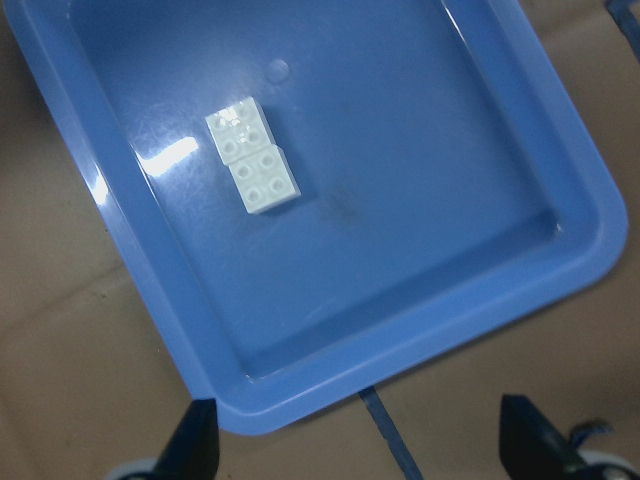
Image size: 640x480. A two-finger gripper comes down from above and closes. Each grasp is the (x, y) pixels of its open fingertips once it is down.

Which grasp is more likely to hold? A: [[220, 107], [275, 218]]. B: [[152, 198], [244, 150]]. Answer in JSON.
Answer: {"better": "A", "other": "finger_hits_object"}

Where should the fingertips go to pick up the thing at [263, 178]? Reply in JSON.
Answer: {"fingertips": [[218, 178], [295, 137]]}

